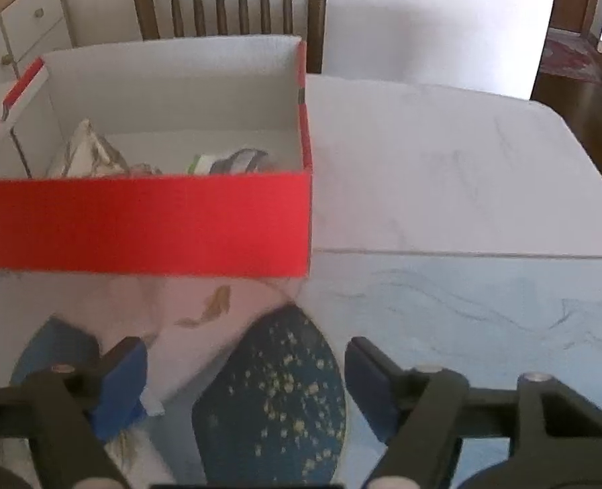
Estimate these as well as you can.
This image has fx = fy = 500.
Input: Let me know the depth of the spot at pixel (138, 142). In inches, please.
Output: Its depth is about 20 in.
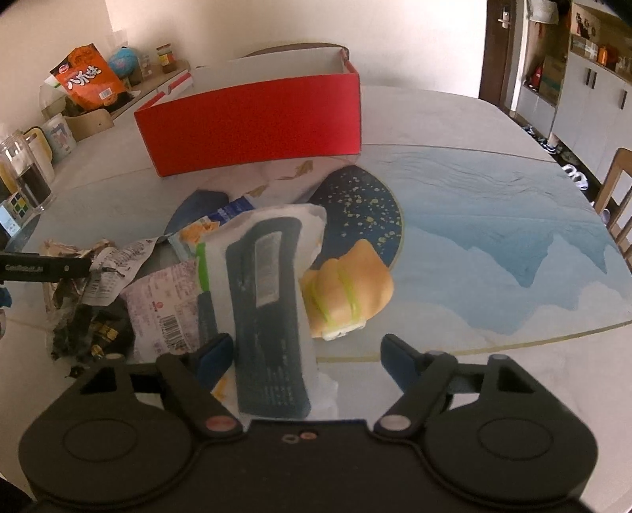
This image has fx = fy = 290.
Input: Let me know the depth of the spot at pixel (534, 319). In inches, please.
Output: Its depth is about 7 in.
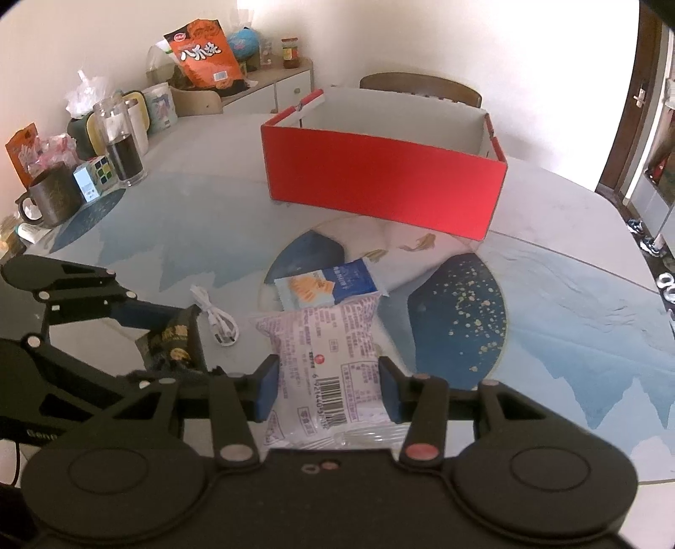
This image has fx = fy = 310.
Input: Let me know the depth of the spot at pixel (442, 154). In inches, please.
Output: Its depth is about 11 in.
